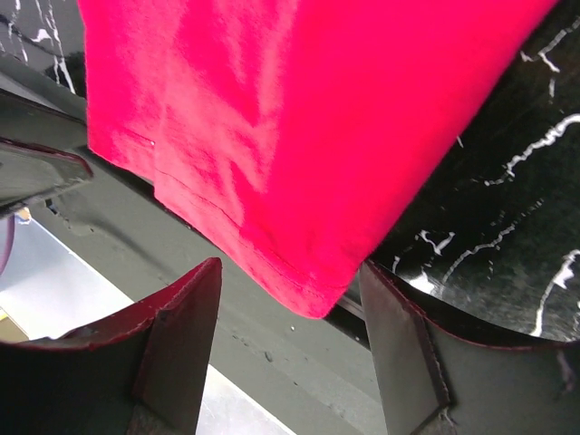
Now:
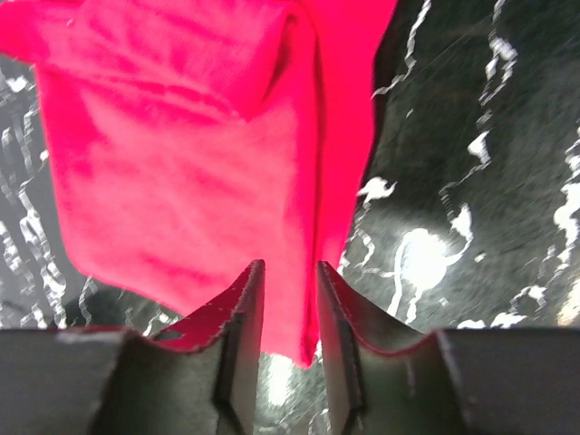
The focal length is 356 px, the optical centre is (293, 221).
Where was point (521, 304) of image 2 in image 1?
out of view
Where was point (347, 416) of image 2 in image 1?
on the gripper
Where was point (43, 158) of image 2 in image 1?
out of view
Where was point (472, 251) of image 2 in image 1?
out of view
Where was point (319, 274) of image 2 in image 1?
on the gripper
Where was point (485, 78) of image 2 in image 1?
out of view
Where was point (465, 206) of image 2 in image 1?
out of view
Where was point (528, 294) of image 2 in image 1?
out of view
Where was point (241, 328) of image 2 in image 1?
on the gripper
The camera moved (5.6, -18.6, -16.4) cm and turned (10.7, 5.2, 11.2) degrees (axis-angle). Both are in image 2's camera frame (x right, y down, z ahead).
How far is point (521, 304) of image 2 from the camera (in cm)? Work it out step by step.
Match in image 1: out of view, so can't triangulate
Depth by eye: about 16.1 cm
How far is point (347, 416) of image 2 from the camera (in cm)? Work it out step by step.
Match in image 1: it moves with the camera, so can't triangulate
Depth by eye: about 6.8 cm
